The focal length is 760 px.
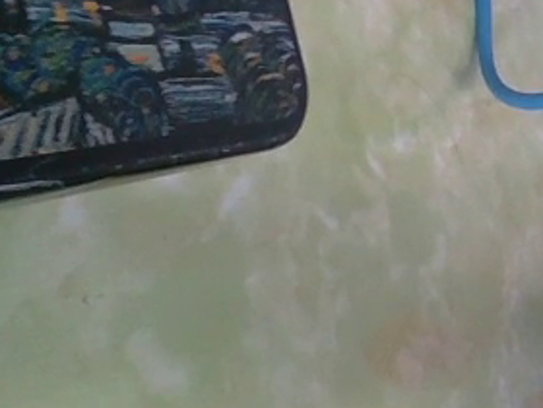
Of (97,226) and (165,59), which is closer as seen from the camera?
(165,59)

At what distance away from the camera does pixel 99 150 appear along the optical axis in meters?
0.118

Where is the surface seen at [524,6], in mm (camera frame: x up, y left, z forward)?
(136, -173, 506)

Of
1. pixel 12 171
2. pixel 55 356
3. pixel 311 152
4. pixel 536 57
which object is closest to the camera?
pixel 12 171

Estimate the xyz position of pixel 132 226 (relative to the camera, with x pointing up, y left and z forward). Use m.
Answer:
(-0.007, 0.039, 0.230)

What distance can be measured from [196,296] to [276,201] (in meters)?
0.053

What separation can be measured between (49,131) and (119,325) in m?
0.117

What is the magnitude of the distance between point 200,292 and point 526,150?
29.6 centimetres

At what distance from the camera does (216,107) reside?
138mm

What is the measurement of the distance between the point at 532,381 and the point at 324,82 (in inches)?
8.95

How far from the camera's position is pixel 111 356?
0.711 ft

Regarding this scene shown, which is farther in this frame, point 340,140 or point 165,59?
point 340,140

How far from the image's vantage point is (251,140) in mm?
143

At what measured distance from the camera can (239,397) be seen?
0.250 metres

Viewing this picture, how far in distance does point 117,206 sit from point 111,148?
11.0 centimetres

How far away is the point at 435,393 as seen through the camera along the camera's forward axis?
0.340 metres

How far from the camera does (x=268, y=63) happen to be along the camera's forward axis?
15.1 centimetres

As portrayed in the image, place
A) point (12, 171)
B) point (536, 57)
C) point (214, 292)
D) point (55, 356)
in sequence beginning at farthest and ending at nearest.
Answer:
point (536, 57)
point (214, 292)
point (55, 356)
point (12, 171)

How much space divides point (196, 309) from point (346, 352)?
3.07 inches

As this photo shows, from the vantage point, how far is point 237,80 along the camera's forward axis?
5.62 inches

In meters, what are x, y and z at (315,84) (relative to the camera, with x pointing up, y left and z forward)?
(0.048, -0.018, 0.309)

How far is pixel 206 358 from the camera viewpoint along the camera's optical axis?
0.242m

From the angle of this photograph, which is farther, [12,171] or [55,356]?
[55,356]
